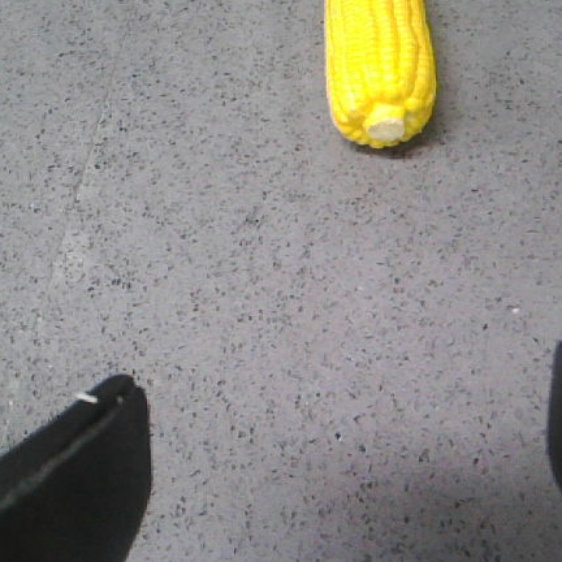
Q1. My hand camera: how far up or down to the corn from my aim (centimetres)? Return JSON. Count down as positive.
A1. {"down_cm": -5.3}

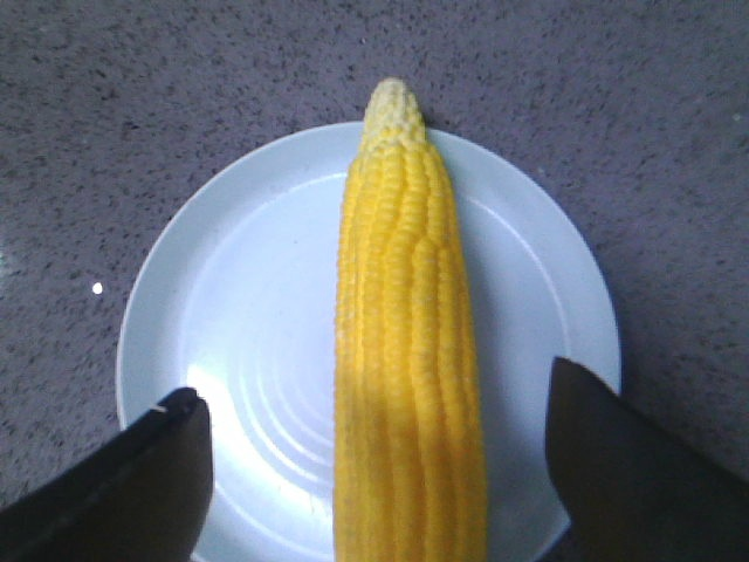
Q2. My hand camera: how far up or down to the corn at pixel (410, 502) from my aim (centimetres)? Return JSON. Count down as positive.
A2. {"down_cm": 5.7}

